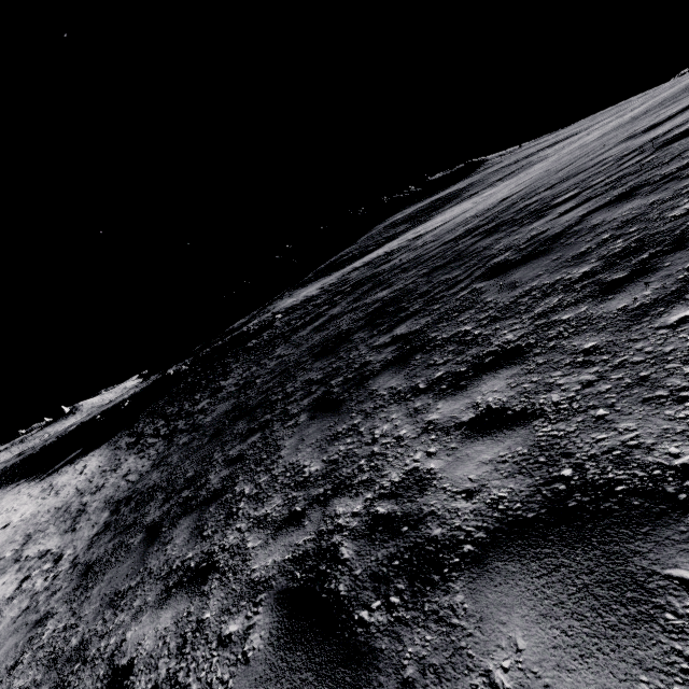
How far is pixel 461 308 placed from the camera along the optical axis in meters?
5.93

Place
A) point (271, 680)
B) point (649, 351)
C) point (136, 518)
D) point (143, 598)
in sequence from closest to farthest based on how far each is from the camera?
1. point (271, 680)
2. point (649, 351)
3. point (143, 598)
4. point (136, 518)

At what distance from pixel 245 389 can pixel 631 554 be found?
1369 centimetres

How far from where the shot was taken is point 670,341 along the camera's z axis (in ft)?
7.70

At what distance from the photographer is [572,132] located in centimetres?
5219

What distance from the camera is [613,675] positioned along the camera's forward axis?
47.4 inches

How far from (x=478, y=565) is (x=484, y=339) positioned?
2.99m

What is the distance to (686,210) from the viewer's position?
3746mm

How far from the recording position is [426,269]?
36.0ft

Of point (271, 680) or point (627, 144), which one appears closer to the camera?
point (271, 680)

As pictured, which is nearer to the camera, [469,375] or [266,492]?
[469,375]

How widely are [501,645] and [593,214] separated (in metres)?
6.25

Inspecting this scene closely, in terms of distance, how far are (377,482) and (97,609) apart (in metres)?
5.24

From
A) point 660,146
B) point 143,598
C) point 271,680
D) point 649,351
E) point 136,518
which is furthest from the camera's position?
point 136,518

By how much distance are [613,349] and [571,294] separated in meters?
1.43

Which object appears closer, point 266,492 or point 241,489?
point 266,492

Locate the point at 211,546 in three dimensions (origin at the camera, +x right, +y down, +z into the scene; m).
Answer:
(-1.72, 2.61, 4.46)

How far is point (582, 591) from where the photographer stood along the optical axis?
1466 mm

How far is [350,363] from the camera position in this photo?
7.67m

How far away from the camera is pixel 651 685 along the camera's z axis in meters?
1.13

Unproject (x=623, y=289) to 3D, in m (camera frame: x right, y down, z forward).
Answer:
(2.64, -0.52, 3.26)

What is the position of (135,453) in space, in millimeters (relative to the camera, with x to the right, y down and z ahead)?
(-10504, 5481, 17281)

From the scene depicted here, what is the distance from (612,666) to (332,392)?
5.66 m
